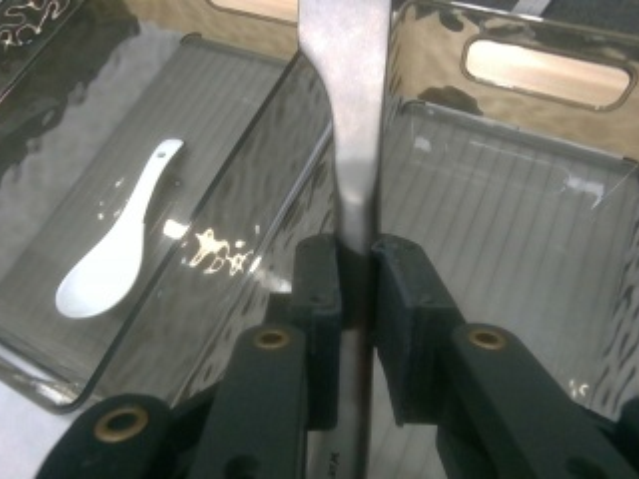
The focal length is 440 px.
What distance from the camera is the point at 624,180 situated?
9.78 inches

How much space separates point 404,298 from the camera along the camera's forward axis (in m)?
0.070

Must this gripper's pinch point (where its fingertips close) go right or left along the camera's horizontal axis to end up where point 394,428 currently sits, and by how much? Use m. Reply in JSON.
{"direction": "right", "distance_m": 0.028}

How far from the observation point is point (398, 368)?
76 mm

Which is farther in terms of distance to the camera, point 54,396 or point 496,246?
point 496,246

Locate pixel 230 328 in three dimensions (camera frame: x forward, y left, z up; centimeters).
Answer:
(17.2, 3.5, -3.5)

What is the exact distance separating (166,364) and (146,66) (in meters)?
0.236

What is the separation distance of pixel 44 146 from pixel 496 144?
1.016 feet

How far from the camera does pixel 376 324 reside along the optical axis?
88 mm

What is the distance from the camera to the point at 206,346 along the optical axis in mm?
164

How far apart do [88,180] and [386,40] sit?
28.3 centimetres

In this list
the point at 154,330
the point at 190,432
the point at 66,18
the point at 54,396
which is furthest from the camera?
the point at 66,18

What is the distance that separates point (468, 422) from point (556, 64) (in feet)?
0.742

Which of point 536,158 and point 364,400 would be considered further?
point 536,158

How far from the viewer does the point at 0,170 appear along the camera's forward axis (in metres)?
0.309

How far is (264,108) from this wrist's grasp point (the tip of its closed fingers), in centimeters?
12.4

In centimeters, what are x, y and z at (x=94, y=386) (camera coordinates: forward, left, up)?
(16.3, 8.5, -5.6)

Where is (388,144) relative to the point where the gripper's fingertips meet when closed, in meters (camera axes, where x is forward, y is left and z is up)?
(0.168, -0.036, 0.068)

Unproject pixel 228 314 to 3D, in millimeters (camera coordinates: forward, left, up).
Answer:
(169, 35, -29)

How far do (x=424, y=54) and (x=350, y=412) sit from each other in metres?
0.227

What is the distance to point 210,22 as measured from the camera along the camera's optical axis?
1.081 feet

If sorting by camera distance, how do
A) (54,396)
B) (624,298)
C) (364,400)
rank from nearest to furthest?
(364,400)
(54,396)
(624,298)

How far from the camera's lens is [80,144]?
12.20 inches

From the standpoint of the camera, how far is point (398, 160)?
0.274m

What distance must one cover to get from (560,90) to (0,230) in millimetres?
360

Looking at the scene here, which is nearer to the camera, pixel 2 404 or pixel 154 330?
pixel 154 330

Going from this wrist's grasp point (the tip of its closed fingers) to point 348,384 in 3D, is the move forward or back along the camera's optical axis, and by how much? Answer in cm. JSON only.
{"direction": "back", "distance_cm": 1.8}
